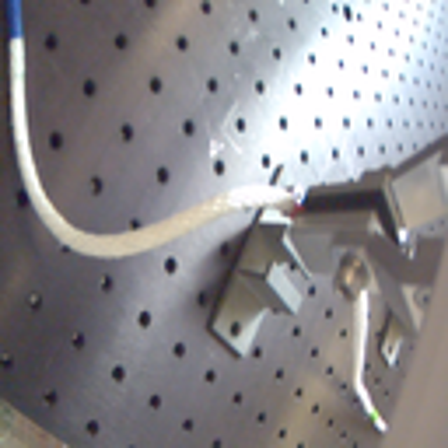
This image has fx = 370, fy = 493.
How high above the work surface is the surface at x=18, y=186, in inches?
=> approx. 0.0 in
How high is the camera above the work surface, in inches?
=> approx. 6.6 in
